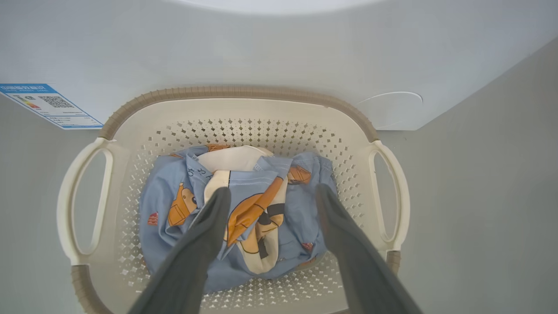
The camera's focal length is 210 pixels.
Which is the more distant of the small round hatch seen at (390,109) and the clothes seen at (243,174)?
In this photo, of the small round hatch seen at (390,109) and the clothes seen at (243,174), the more distant one is the small round hatch.
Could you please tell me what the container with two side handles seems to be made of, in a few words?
Plastic, by the look of it
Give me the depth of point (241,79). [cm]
The picture puts point (241,79) at a depth of 22.3 cm.
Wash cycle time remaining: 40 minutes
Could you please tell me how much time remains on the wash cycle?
40 minutes
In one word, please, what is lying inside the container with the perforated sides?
Clothes
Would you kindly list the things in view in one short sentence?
There is a cream basket holding blue printed clothes, a white appliance with a blue and white label, a grey floor and two dark gripper fingers.
